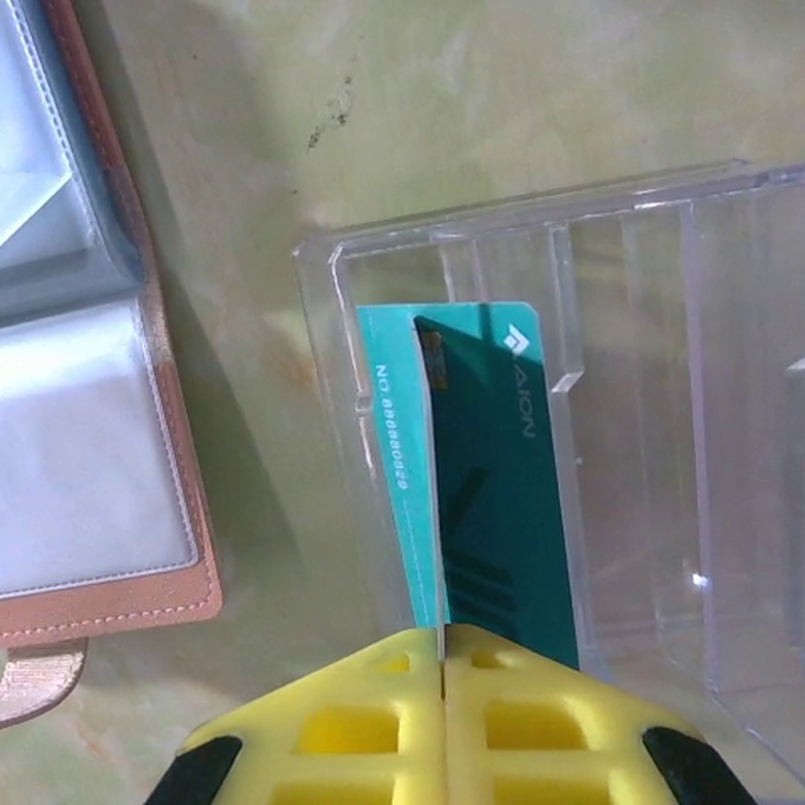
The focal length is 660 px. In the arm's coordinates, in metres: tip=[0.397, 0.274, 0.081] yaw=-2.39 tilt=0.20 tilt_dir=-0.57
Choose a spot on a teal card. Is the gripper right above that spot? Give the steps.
Teal card: pixel (467, 487)
Where the gripper would land: (447, 557)
Gap right in the picture ≈ 0.004 m
Gap up in the picture ≈ 0.014 m
Picture right, in the arm's axes = (cos(yaw), sin(yaw)) = (cos(-2.39), sin(-2.39)) = (-0.731, -0.683)
Picture up, in the arm's axes = (-sin(yaw), cos(yaw)) = (0.683, -0.731)
Move = gap right · picture right + gap up · picture up = 0.004 · (-0.731, -0.683) + 0.014 · (0.683, -0.731) = (0.007, -0.013) m
Target = tip + move = (0.397, 0.274) + (0.007, -0.013) = (0.404, 0.261) m
Distance to move = √(0.007² + (-0.013)²) = 0.015 m
Lined up (within 0.02 m)? 0.015 < 0.02, so yes
